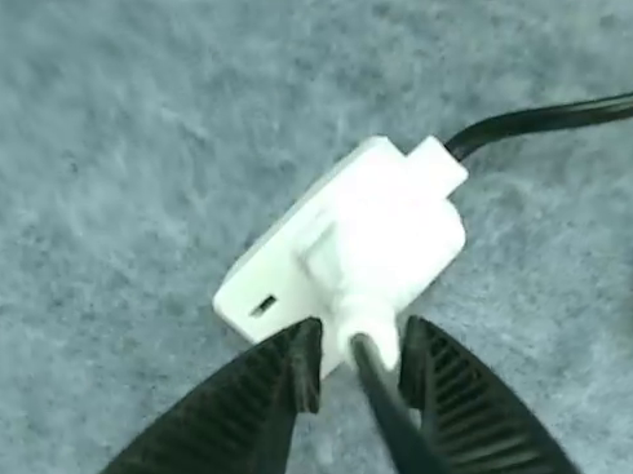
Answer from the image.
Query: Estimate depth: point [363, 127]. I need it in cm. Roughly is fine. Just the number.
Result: 12
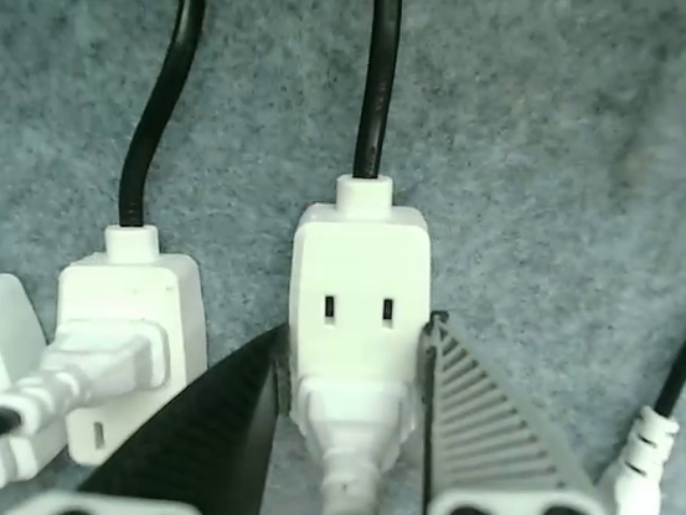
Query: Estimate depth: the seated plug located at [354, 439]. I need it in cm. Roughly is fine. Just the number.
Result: 10
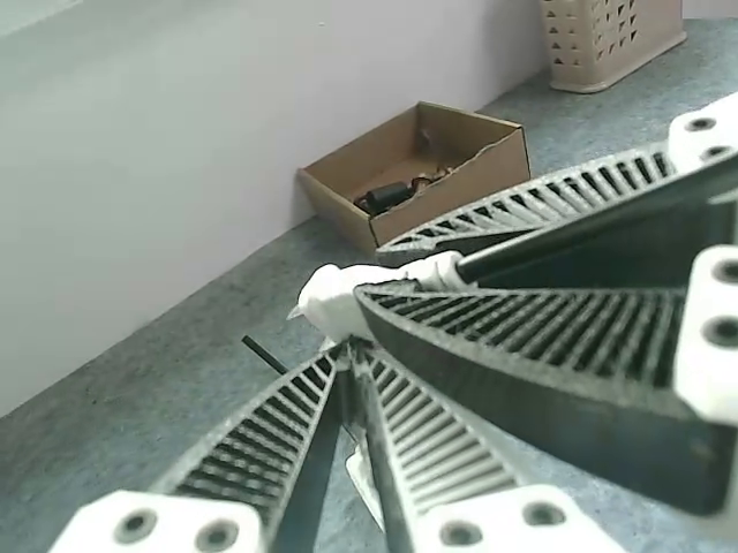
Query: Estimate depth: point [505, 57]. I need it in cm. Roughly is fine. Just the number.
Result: 58
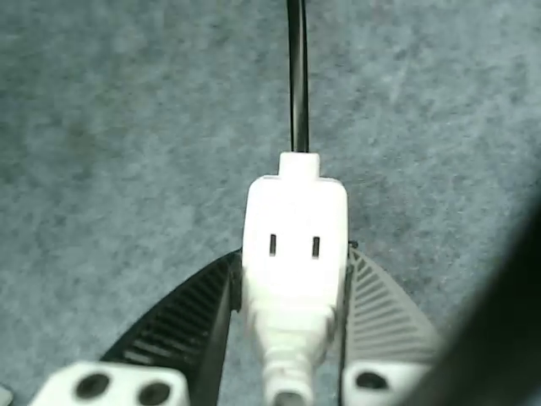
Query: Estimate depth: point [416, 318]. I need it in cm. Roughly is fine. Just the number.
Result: 9
